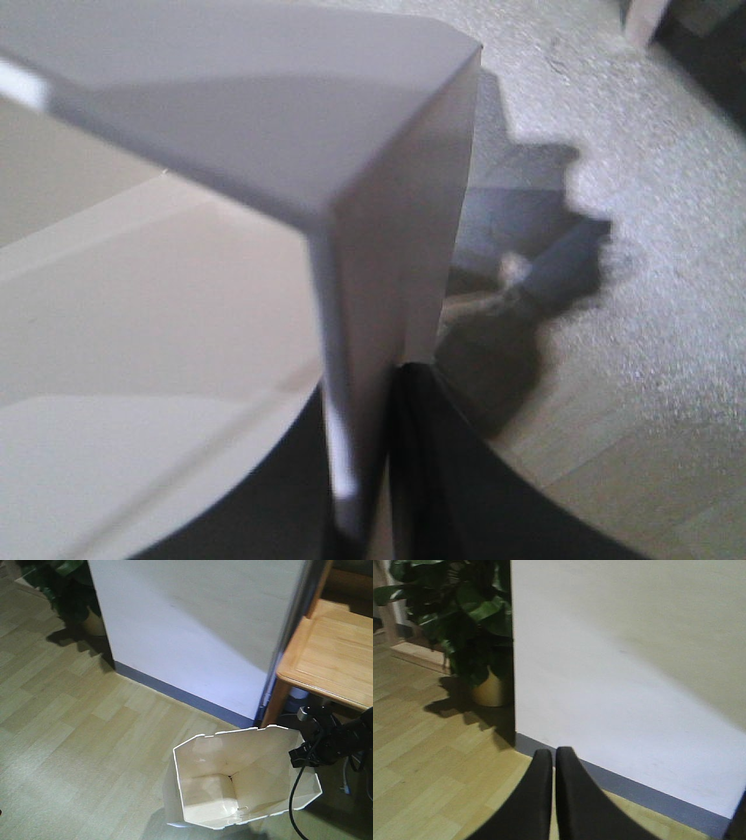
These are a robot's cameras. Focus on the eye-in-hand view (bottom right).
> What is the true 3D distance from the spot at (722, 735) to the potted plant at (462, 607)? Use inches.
40.6 inches
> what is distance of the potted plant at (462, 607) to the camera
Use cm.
125.4 centimeters
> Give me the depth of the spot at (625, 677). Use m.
1.087 meters
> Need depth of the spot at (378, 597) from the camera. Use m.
1.388 meters
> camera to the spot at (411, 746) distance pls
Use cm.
152.7 centimeters
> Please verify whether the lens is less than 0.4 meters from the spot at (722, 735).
No
